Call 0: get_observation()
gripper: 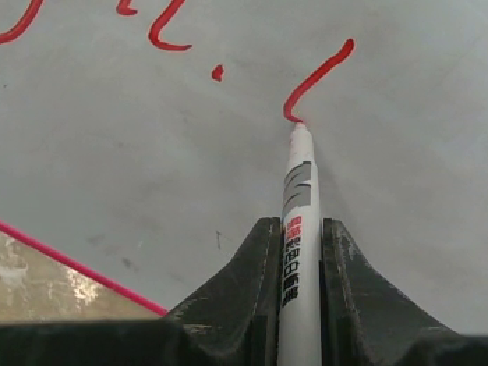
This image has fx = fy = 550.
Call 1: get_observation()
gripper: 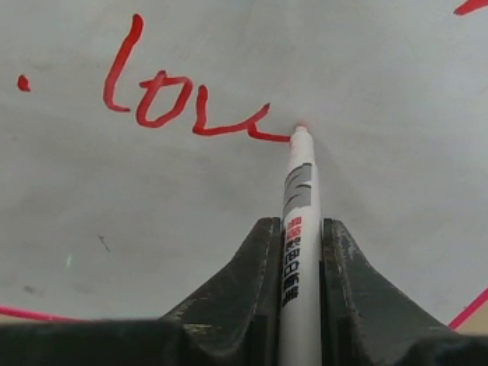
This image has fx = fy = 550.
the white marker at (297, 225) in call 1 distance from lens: 13.5 cm
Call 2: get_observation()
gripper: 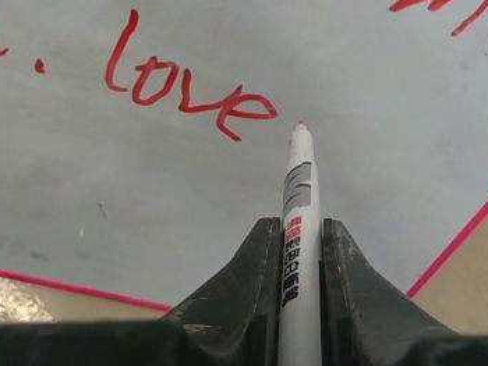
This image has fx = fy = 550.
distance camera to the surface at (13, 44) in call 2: 22.2 cm
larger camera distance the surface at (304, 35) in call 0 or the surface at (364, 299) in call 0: the surface at (304, 35) in call 0
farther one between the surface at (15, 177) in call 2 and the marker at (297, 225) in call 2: the surface at (15, 177) in call 2
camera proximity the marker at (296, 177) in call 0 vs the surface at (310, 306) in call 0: the surface at (310, 306) in call 0
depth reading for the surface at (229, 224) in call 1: 22.8 cm
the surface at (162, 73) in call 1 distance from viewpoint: 17.9 cm
